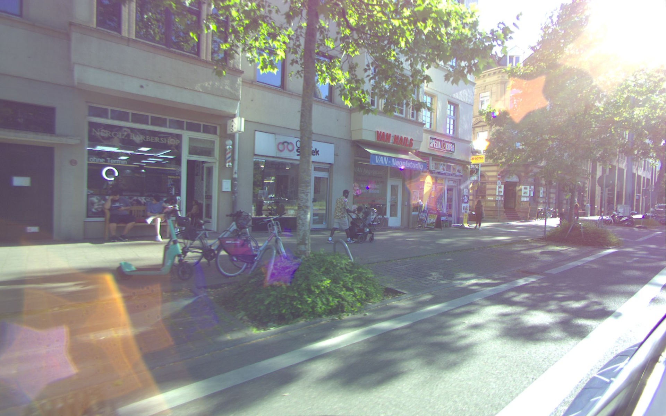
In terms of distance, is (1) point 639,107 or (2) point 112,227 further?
(1) point 639,107

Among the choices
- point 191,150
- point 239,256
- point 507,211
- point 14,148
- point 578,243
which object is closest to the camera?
point 239,256

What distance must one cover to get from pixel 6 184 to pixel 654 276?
14.8m

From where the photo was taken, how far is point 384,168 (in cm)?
1900

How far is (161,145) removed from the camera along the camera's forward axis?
32.6ft

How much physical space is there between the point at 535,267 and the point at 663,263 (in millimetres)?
3909

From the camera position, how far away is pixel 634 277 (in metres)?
7.45

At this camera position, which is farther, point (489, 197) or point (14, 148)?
point (489, 197)

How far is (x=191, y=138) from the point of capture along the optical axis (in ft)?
35.5

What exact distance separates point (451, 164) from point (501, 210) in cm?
1294

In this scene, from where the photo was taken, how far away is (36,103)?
26.3ft

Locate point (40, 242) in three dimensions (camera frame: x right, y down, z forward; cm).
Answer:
(-669, 85, 798)

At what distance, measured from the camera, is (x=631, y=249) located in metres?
12.2

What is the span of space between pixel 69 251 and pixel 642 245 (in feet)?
62.1

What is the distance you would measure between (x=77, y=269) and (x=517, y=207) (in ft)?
111

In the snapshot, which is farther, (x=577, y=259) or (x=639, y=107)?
(x=639, y=107)

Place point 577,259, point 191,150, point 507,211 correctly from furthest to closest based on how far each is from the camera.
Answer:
point 507,211
point 191,150
point 577,259

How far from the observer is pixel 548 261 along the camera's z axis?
9.61 meters

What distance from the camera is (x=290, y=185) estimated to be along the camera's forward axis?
16.7 metres

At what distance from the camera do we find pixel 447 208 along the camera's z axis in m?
20.7

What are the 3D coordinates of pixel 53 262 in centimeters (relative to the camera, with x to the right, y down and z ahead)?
(-507, 104, 635)

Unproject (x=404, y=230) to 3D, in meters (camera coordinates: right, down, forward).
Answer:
(3.33, 1.13, 15.16)

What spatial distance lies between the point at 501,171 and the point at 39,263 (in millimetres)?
30364
